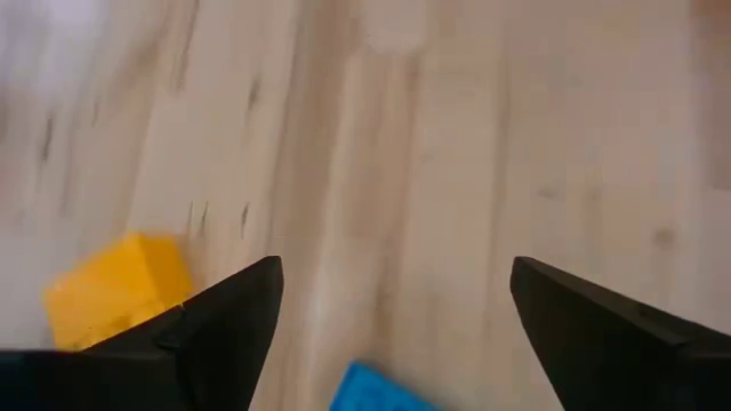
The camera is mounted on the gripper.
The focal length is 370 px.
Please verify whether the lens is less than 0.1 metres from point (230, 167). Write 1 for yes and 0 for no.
0
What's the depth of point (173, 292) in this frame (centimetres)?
Approximately 19.9 centimetres.
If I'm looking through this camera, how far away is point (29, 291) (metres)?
Depth: 0.237 metres.
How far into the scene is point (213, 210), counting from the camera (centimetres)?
Close to 22.2 centimetres.
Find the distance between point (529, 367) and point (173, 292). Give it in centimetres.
18.6 centimetres
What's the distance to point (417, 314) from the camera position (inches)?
About 7.4 inches.
